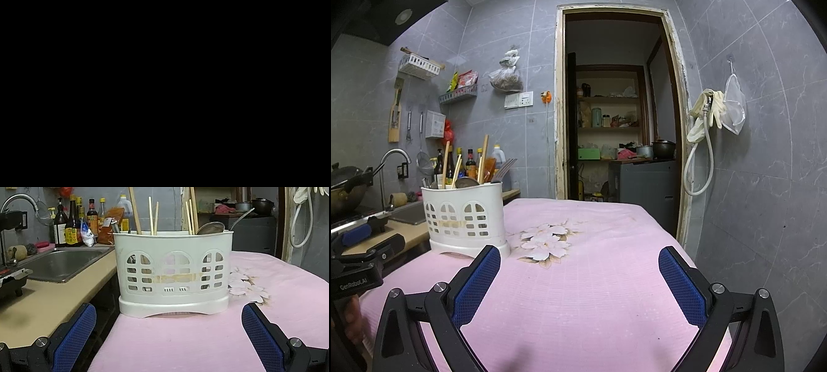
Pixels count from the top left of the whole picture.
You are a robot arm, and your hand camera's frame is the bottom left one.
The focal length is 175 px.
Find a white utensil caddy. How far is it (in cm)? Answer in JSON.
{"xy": [174, 273], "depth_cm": 24.3}
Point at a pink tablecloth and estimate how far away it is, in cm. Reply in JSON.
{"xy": [194, 361], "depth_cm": 16.1}
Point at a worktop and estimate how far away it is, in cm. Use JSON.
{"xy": [32, 307], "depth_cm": 24.1}
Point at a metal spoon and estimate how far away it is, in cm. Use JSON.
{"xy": [211, 228], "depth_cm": 23.3}
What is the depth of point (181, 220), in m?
0.965
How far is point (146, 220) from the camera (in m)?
0.963
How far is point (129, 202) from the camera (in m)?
0.879
